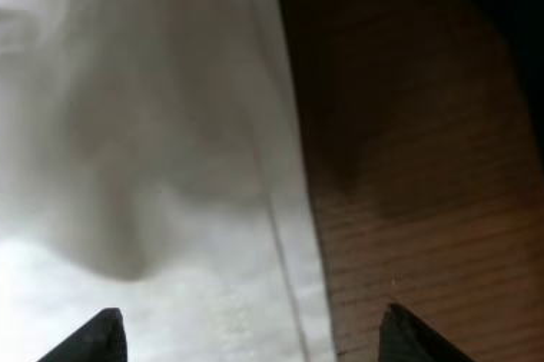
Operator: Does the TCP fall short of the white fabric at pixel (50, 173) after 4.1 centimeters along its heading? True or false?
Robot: False
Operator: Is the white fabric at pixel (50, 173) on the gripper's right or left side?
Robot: left
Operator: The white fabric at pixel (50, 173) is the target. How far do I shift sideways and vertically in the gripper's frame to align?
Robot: Left 4.8 centimeters, up 2.5 centimeters
